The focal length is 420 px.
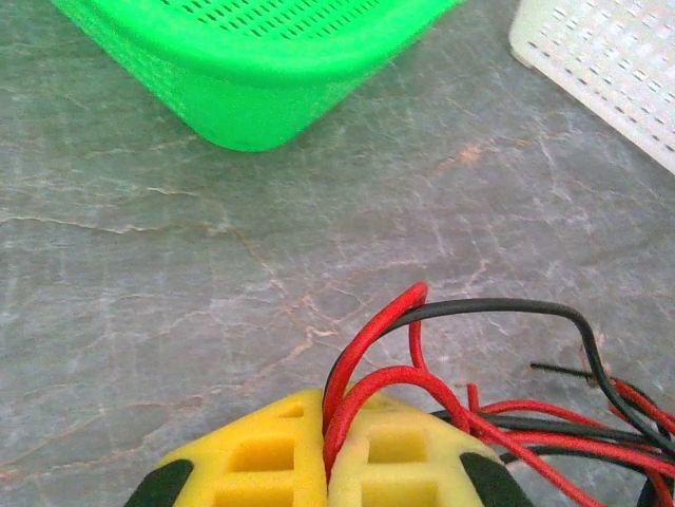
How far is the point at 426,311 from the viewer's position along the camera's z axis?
0.322ft

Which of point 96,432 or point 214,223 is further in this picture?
point 214,223

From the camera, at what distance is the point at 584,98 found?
28.9cm

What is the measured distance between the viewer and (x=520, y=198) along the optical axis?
255 millimetres

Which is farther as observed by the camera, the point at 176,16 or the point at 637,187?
the point at 637,187

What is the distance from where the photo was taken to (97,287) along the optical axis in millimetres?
176

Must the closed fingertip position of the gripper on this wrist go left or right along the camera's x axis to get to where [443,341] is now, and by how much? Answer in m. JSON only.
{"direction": "right", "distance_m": 0.054}

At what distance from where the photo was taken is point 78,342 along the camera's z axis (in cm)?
16.7

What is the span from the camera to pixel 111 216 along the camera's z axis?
189 mm

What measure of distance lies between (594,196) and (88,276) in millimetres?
297

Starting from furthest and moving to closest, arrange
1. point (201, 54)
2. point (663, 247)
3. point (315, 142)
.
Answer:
point (663, 247)
point (315, 142)
point (201, 54)

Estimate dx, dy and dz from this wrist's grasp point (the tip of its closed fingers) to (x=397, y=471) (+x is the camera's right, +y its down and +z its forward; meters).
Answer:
(0.008, -0.004, -0.034)

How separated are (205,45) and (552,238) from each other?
0.721ft

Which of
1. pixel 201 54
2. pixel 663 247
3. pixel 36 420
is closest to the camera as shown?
pixel 201 54

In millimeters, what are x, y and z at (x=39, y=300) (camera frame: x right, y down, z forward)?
(-120, 19, 169)

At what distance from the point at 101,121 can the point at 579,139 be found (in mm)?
301

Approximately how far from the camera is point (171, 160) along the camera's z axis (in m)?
0.207

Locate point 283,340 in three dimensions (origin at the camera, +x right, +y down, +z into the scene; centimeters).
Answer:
(-2.2, 3.9, 18.7)

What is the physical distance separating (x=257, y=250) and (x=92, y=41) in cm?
14.9

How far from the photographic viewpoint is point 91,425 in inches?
6.18

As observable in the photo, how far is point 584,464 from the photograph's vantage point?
0.654ft

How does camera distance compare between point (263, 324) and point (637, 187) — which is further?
point (637, 187)

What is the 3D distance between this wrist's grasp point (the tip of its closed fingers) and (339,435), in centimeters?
2.7

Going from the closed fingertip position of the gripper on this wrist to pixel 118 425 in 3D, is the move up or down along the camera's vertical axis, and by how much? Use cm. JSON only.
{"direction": "down", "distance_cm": 3.1}

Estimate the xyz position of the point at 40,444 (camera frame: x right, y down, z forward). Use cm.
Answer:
(-10.7, 7.0, 15.1)

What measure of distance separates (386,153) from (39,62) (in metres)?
0.188

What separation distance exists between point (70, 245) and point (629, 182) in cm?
34.1
